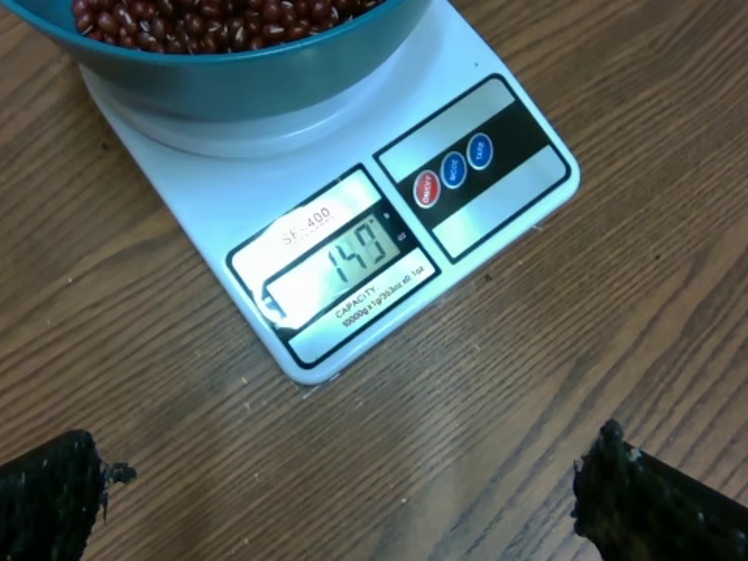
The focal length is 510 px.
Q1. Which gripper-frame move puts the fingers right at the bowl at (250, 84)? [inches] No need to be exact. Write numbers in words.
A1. left: one inch, up: two inches and forward: three inches

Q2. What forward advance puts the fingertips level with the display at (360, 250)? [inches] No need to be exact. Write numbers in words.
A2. five inches

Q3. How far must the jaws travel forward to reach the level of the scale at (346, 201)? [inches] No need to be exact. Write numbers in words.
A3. five inches

